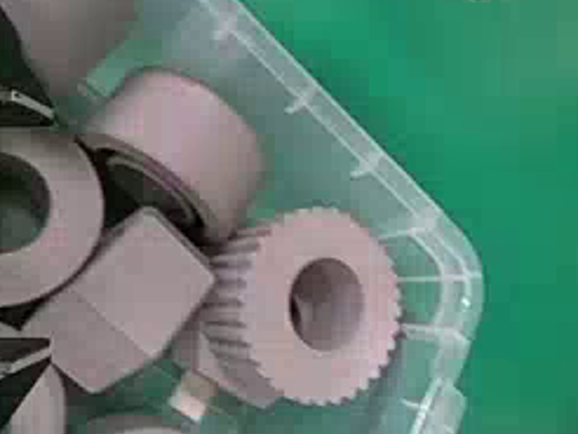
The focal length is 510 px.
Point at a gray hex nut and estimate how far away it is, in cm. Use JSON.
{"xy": [111, 320], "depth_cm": 22.7}
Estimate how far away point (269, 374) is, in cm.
24.9
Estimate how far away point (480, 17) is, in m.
0.55
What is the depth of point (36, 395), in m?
0.24
